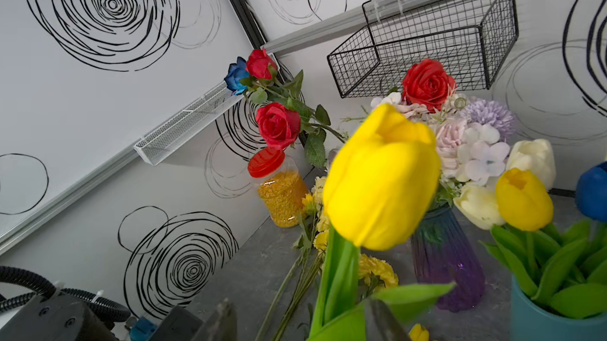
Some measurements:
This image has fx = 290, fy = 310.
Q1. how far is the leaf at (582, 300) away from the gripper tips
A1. 10.4 inches

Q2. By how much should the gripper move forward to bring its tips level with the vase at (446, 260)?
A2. 10.3 inches

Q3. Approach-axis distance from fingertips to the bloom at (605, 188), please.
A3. 4.5 inches

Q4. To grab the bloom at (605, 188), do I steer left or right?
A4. Right

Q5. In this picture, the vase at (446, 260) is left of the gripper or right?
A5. Right

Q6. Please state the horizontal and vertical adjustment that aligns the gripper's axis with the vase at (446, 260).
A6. Right by 8.6 inches, then down by 9.8 inches

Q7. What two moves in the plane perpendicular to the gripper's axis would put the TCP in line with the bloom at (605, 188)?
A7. Right by 8.5 inches, then down by 1.1 inches

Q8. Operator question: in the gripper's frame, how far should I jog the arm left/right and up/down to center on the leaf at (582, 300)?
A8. Right by 8.6 inches, then down by 4.4 inches

